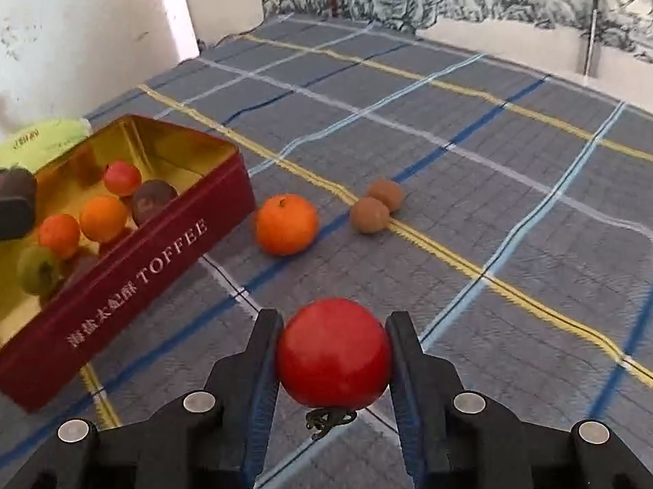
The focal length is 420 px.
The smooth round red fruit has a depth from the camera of 10.1 centimeters.
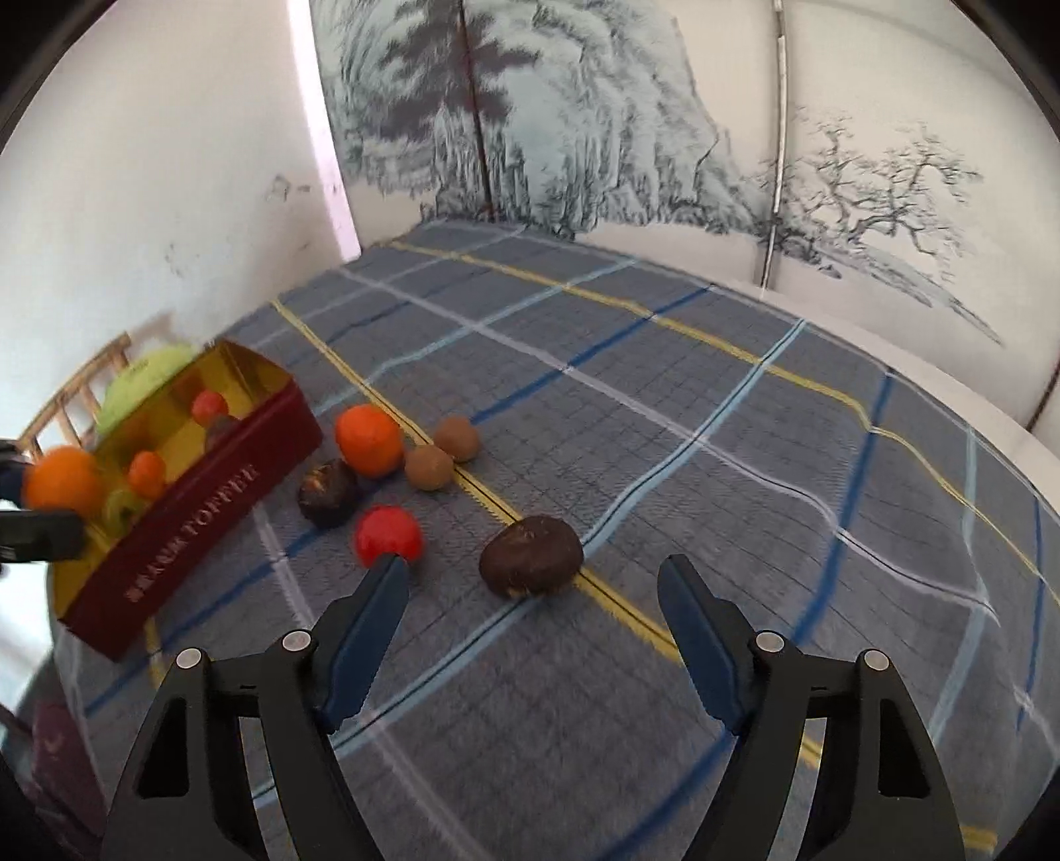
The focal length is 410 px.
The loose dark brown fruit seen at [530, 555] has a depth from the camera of 14.8 centimeters.
